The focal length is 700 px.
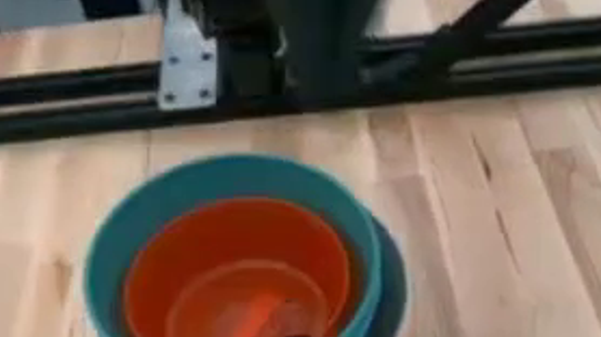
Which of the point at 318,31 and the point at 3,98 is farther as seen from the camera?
the point at 3,98

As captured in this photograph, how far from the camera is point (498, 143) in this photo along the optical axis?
0.588 m

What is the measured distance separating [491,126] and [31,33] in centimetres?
48.7

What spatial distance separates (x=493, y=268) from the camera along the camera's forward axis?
495 millimetres

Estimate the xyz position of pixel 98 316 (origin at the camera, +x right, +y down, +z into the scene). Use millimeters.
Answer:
(-98, 71, 327)

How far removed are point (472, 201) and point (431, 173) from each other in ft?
0.140

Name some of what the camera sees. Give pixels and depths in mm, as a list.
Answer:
- red-orange bowl (238, 292): 391 mm

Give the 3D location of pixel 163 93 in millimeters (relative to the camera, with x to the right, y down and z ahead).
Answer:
(-122, -65, 625)

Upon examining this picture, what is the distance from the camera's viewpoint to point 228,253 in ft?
1.339

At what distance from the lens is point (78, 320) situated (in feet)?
1.578

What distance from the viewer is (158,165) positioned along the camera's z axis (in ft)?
1.948

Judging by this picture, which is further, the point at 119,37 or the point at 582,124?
the point at 119,37

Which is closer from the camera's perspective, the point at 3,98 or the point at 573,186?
the point at 573,186

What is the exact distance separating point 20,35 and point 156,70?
0.655 feet

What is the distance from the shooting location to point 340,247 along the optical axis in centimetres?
37.2

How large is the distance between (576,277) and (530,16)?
30.8cm

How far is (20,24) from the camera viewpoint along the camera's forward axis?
2.506 meters

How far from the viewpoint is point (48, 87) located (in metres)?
0.654
